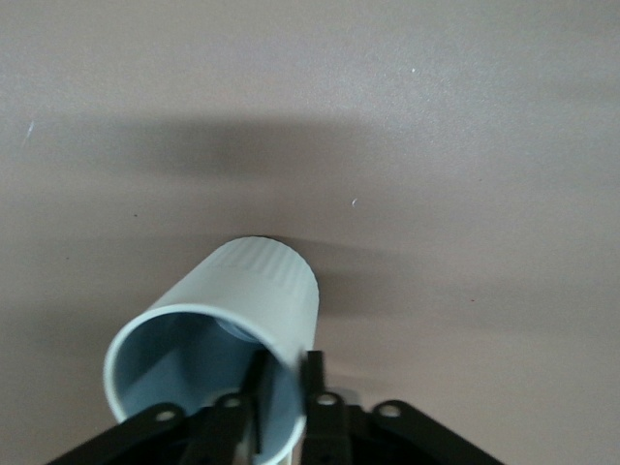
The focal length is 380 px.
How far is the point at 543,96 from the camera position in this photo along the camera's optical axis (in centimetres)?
19.7

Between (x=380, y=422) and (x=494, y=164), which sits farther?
(x=494, y=164)

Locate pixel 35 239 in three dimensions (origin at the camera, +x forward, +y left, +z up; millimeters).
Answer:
(235, 175, -4)

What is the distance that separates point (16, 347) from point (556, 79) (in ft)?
1.229

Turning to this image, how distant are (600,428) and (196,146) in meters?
0.320

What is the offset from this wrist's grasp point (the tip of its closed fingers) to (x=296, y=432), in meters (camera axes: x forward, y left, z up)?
(-0.019, -0.005, -0.018)

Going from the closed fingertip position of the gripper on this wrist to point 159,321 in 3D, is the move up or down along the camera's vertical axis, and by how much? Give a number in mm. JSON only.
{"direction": "up", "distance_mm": 19}

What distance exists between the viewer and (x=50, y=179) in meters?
0.224

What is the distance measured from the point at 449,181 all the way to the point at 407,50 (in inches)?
2.90

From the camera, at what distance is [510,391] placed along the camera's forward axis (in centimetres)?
24.7

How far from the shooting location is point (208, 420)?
0.107 metres

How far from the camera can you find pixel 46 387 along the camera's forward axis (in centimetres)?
26.6

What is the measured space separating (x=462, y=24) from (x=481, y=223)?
10.7cm

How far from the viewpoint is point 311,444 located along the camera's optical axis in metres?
0.090

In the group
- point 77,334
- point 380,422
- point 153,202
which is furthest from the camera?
point 77,334

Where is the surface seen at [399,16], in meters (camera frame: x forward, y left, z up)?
(0.191, -0.045, 0.111)

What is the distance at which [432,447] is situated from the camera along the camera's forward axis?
0.093 metres

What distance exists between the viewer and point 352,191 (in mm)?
216

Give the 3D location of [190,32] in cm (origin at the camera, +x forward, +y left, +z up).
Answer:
(19.8, 6.5, 10.7)

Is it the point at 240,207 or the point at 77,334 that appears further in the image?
the point at 77,334

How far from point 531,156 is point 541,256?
0.060 m

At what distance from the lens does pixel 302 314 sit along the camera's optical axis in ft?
0.584

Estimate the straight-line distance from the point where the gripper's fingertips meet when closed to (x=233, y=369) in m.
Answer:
0.065

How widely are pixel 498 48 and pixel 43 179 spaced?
268 mm

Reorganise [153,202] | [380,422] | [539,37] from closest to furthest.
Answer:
[380,422] → [539,37] → [153,202]

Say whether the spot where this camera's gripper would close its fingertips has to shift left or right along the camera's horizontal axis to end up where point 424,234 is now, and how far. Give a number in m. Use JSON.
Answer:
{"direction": "right", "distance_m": 0.077}
